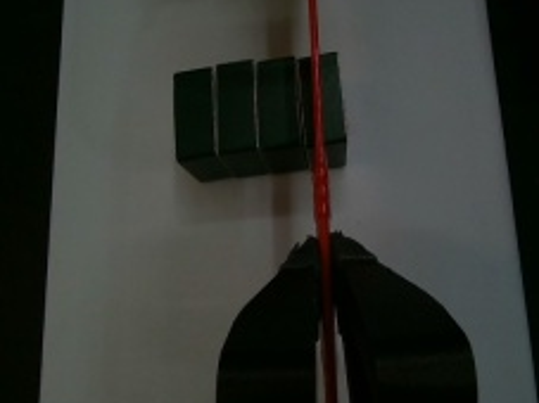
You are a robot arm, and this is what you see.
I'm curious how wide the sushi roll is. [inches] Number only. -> 0.8
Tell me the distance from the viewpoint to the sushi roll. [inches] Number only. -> 7.3
